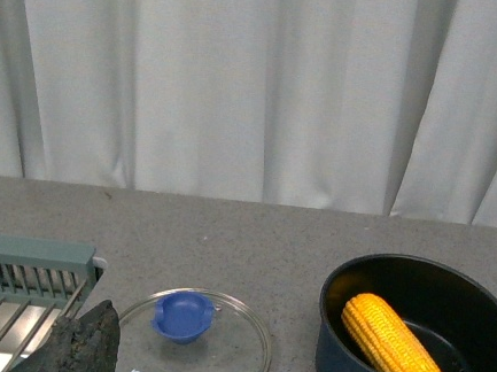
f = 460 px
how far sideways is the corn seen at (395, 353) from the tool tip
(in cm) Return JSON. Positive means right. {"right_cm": 10.7}
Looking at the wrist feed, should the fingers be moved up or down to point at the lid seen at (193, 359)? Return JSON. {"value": "down"}
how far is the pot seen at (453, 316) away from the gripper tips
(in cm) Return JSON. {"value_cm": 40.9}
